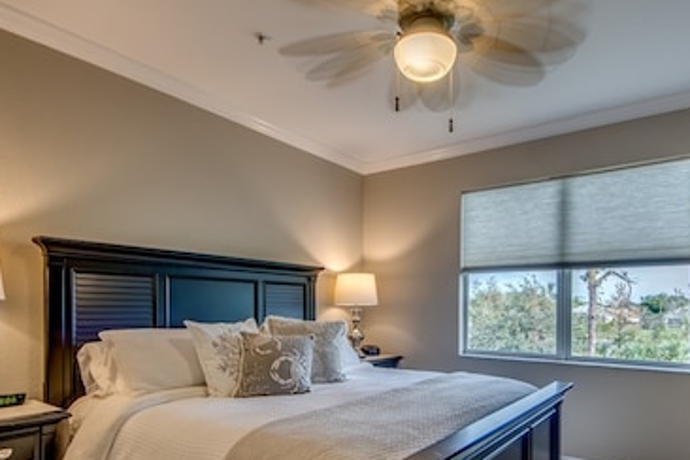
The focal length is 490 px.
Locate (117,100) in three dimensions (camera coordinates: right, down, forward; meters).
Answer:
(-1.38, -0.76, 3.36)

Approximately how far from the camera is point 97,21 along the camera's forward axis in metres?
2.95

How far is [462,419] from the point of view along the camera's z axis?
6.54 ft

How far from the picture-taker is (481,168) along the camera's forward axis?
4.34 m

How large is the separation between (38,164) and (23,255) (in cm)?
51

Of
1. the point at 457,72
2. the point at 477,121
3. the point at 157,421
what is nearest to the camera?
the point at 157,421

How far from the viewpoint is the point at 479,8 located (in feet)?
8.16

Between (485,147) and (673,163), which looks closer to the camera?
(673,163)

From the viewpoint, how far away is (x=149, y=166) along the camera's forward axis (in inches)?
137

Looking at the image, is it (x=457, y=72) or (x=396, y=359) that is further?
(x=396, y=359)

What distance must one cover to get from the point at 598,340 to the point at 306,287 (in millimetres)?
2476

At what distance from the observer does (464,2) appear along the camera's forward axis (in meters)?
2.46

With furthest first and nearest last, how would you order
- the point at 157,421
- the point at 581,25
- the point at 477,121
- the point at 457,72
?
the point at 477,121
the point at 457,72
the point at 581,25
the point at 157,421

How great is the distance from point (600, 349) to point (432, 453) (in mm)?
2618

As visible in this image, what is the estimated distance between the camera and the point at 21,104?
2.96 metres

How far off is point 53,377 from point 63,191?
3.47ft

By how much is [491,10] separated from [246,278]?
246 centimetres

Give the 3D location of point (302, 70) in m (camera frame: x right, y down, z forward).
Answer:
(-0.24, -0.98, 3.31)

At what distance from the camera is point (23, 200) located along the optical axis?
2890 millimetres

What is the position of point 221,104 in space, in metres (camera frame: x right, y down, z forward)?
(-0.87, -0.88, 3.87)

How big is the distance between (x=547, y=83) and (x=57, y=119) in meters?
2.99

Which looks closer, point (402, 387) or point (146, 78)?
point (402, 387)

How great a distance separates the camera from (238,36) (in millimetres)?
2974
